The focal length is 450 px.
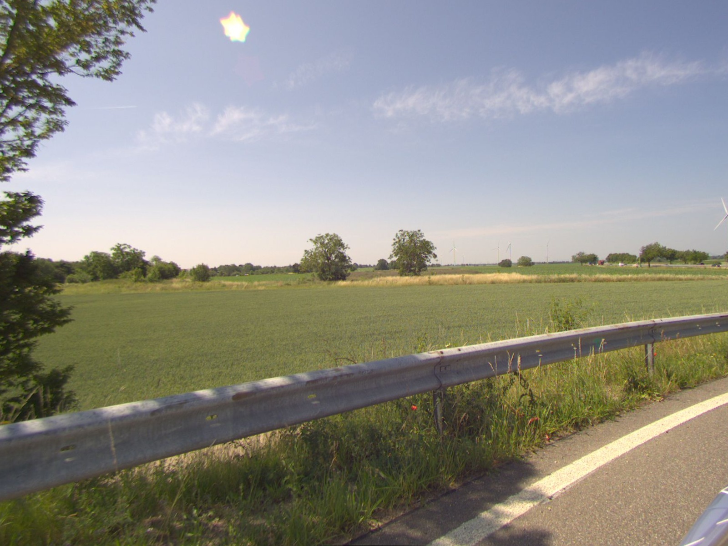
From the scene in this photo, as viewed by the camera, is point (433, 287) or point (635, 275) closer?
point (433, 287)

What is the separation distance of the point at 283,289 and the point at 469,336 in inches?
1909

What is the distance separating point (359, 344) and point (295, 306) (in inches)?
837

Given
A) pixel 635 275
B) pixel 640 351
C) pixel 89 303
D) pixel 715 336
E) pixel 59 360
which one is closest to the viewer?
pixel 640 351

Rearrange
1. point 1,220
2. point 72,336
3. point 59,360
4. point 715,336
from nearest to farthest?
point 1,220, point 715,336, point 59,360, point 72,336

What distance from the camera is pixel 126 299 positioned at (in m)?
59.4

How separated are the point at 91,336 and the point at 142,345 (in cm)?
632

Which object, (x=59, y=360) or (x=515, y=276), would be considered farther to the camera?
(x=515, y=276)

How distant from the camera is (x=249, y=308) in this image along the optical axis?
140 feet

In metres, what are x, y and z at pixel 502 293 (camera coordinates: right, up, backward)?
(15.34, -2.13, -49.60)

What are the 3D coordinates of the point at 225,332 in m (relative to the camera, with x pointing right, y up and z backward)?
(-8.53, -3.53, -28.08)

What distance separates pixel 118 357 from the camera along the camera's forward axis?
2097 centimetres

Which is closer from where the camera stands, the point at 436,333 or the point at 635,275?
the point at 436,333

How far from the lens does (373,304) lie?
139ft

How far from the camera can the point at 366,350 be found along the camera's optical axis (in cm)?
2054

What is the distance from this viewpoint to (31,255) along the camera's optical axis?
5.79 metres

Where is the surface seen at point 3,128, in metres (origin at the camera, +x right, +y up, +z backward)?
(-4.65, 1.81, -5.92)

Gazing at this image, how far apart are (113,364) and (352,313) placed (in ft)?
63.1

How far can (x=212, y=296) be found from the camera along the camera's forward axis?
58.8 meters

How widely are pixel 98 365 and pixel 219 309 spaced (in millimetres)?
23866

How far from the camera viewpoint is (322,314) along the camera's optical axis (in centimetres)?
3610

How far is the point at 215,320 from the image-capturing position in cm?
3432

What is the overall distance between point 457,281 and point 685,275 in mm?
35122
